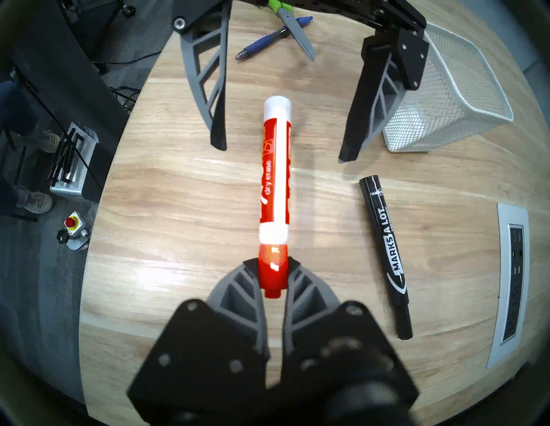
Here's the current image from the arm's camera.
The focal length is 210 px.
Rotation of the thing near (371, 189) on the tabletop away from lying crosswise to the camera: 78 deg
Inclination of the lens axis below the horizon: 78 deg
